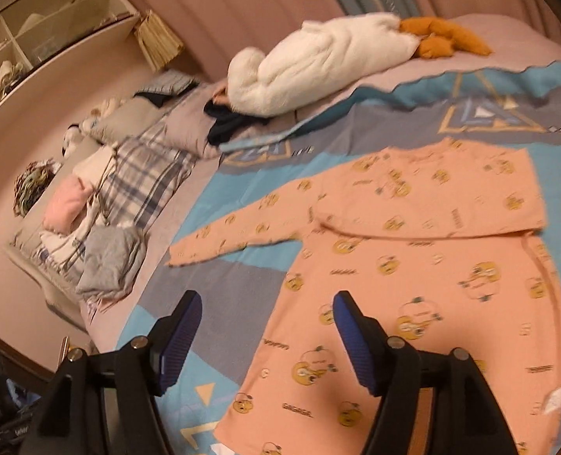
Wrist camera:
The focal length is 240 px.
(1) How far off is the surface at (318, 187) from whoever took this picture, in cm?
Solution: 39.4 cm
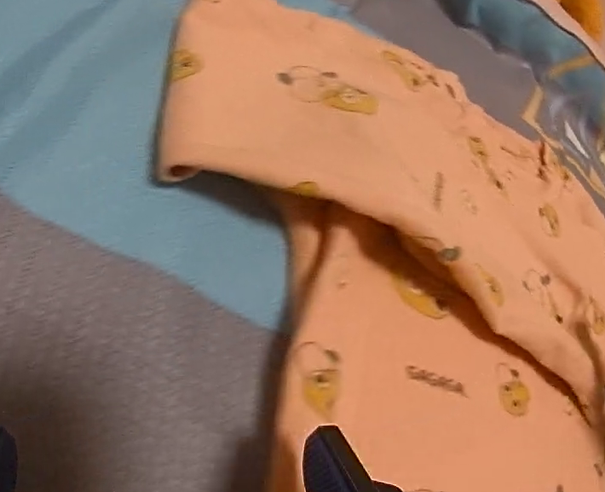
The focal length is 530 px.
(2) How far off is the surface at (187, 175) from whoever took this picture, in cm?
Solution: 17.2 cm
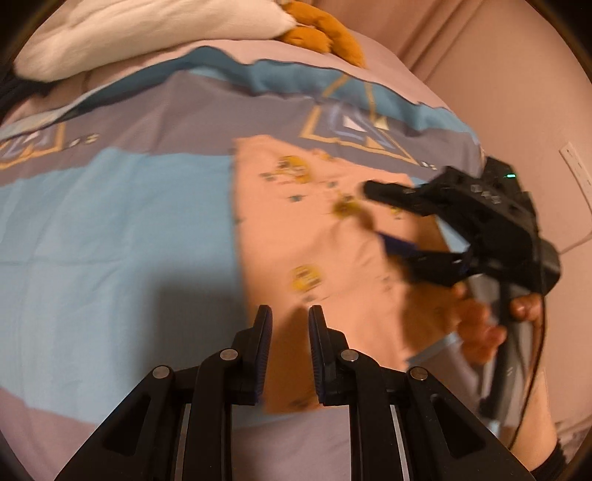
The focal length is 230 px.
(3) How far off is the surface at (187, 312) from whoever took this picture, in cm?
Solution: 13.9 cm
